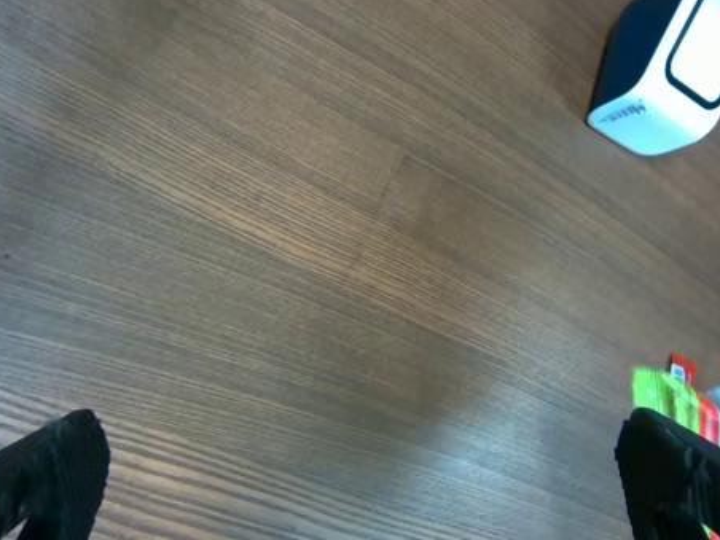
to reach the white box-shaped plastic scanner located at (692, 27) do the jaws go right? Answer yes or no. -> Yes.
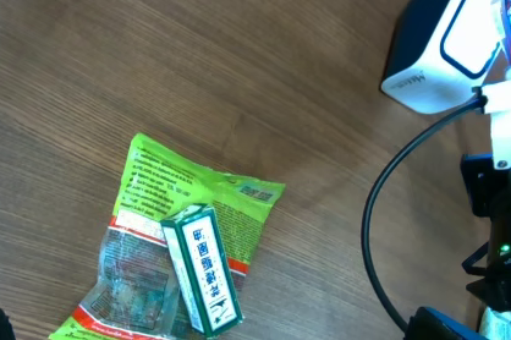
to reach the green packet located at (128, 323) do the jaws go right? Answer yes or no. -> No.
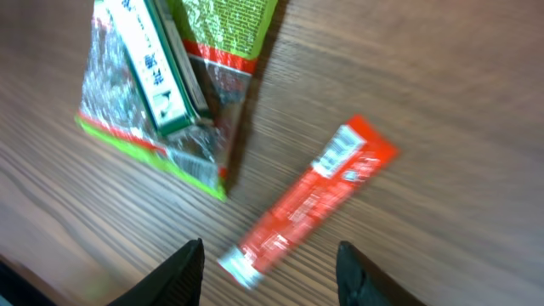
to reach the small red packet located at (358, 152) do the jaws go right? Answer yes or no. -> Yes.
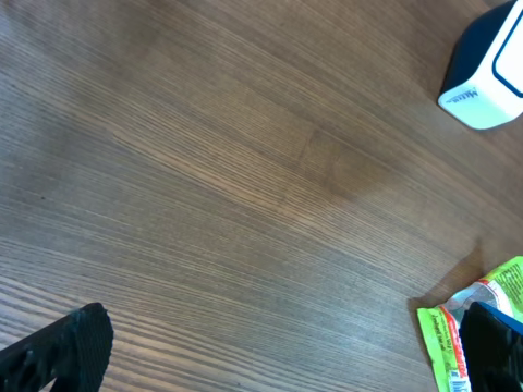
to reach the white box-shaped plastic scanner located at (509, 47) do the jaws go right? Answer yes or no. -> Yes.
